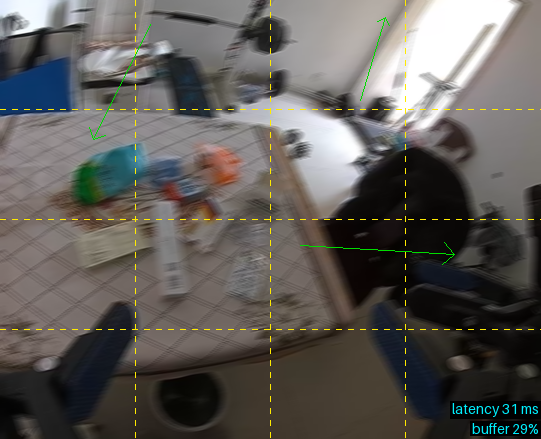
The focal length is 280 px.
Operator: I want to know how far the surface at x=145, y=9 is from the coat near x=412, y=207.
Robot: Approx. 187.9 centimetres
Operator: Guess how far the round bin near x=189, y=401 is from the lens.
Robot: Approx. 91.4 centimetres
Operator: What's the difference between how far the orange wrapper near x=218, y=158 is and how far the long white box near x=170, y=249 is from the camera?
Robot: Approx. 16.6 centimetres
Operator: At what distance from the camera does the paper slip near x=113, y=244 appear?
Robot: Approx. 49.9 centimetres
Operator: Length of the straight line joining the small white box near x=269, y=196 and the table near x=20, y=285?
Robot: Approx. 58.5 centimetres
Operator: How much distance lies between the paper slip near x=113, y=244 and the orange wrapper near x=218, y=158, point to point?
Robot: Approx. 33.4 centimetres
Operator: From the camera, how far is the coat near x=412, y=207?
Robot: Approx. 107.9 centimetres
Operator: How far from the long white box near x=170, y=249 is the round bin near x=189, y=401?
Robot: Approx. 76.5 centimetres
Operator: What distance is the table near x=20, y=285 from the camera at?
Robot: Approx. 37.2 centimetres
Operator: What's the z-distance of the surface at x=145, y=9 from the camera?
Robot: Approx. 130.5 centimetres
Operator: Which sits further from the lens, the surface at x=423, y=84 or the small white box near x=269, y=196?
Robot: The surface at x=423, y=84
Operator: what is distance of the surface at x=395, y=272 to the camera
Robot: Approx. 117.7 centimetres
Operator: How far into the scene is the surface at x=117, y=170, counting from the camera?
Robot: Approx. 56.2 centimetres
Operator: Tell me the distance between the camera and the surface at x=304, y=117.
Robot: Approx. 260.9 centimetres
